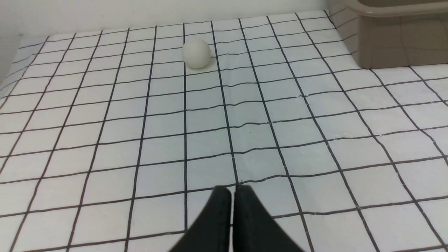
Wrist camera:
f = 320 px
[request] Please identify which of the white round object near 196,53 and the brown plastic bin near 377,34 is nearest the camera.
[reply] the brown plastic bin
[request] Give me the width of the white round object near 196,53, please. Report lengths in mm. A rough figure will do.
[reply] 39mm
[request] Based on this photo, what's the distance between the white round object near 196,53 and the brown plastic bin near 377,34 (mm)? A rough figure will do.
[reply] 221mm
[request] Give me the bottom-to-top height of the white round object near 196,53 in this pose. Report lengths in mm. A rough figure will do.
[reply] 32mm
